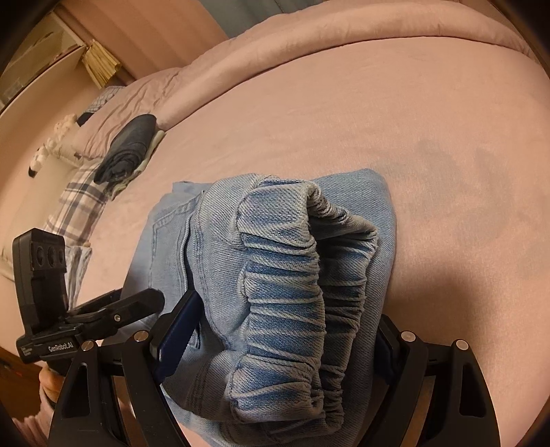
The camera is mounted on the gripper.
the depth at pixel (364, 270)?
around 0.090 metres
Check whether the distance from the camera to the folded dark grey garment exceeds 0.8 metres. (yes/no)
no
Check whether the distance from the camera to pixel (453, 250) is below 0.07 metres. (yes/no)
no
